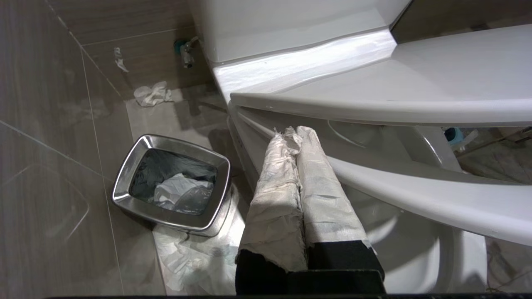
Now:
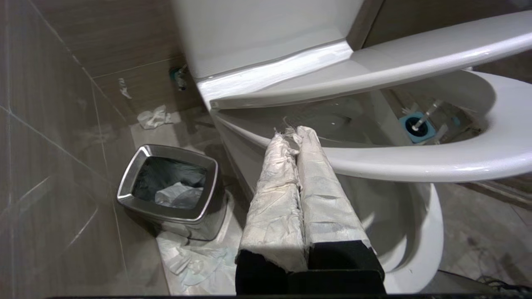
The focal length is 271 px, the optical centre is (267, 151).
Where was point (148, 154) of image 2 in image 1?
[149, 146]
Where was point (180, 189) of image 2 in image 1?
[182, 183]
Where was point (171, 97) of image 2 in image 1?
[173, 72]
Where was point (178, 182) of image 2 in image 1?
[179, 173]
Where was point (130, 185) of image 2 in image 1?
[128, 183]
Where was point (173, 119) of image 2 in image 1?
[174, 97]
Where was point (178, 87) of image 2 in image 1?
[183, 63]
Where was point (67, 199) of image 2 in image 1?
[53, 208]
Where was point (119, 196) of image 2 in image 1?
[114, 196]
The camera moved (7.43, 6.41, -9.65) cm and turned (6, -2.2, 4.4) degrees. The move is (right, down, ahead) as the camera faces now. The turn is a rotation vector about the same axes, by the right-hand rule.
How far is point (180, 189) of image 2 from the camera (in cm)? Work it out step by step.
Same point in image 1: (182, 183)
Lens distortion: small
With the camera's turn undone = (182, 183) rotated by (-6, 2.2, -4.4) degrees = (196, 218)
Disparity in y = 218 − 189 = 29 px
Pixels from centre = 218 − 151 = 67 px
Depth = (focal length × move down − pixels from centre × move ahead) ÷ disparity = (271 × 6.41 − 67 × (-9.65)) ÷ 29 = (1737.11 − (-646.55)) ÷ 29 = 2383.66 ÷ 29 = 82.2 cm
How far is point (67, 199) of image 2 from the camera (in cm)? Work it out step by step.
Same point in image 1: (53, 208)
Lens distortion: small
With the camera's turn undone = (53, 208) rotated by (-6, 2.2, -4.4) degrees = (69, 252)
Disparity in y = 252 − 199 = 53 px
Pixels from centre = 252 − 151 = 101 px
Depth = (focal length × move down − pixels from centre × move ahead) ÷ disparity = (271 × 6.41 − 101 × (-9.65)) ÷ 53 = (1737.11 − (-974.65)) ÷ 53 = 2711.76 ÷ 53 = 51.2 cm
